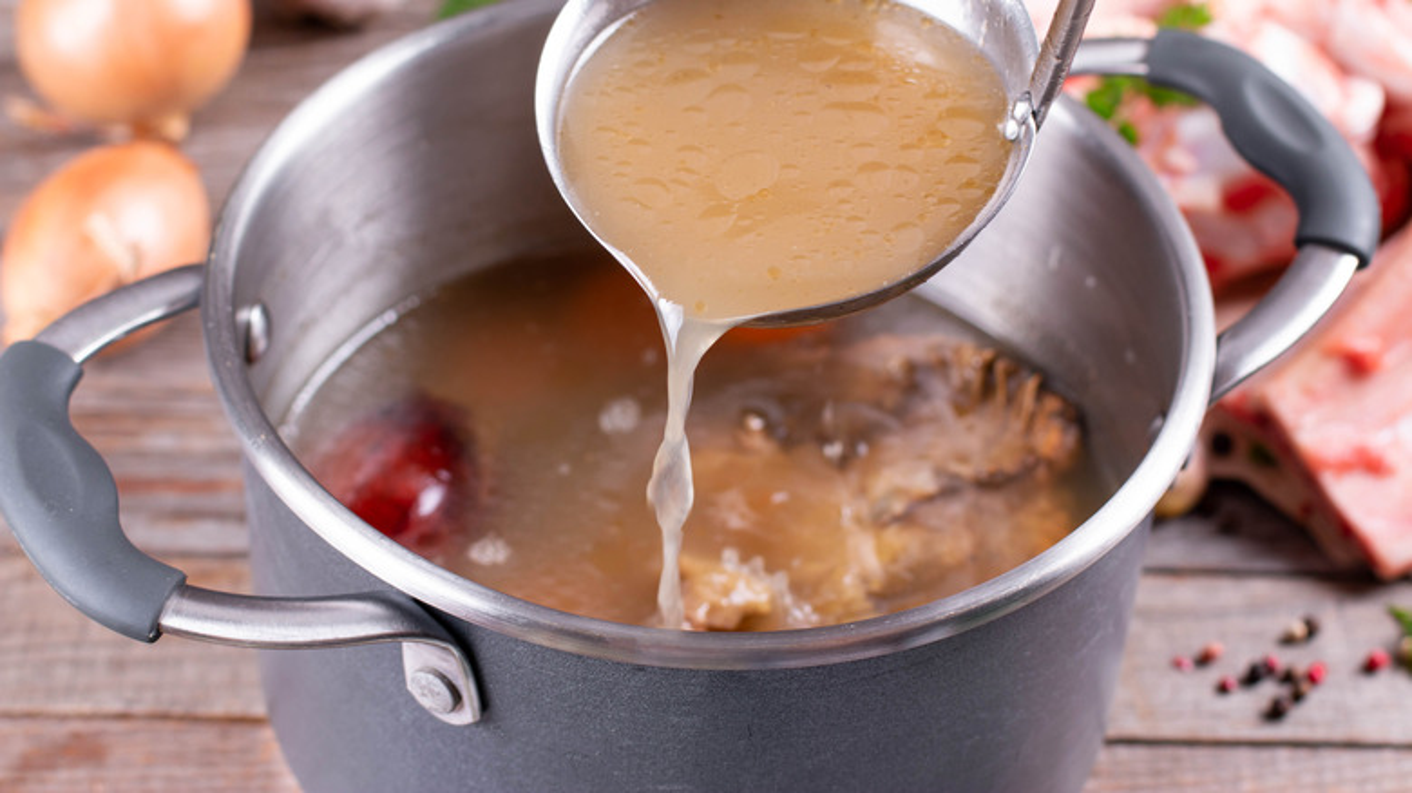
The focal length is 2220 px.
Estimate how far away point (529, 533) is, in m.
0.566
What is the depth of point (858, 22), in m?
0.542
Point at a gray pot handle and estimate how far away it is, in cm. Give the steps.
Location: (1275, 156)
Edges: (1192, 33), (1326, 312)
Span in pixels = sqrt((1326 - 1192)**2 + (312 - 33)**2) = 310 px
True span ~ 7.5 cm
Distance = focal length * true span / span in pixels = 2220 * 7.5 / 310 = 53.7 cm
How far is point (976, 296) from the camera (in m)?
0.642
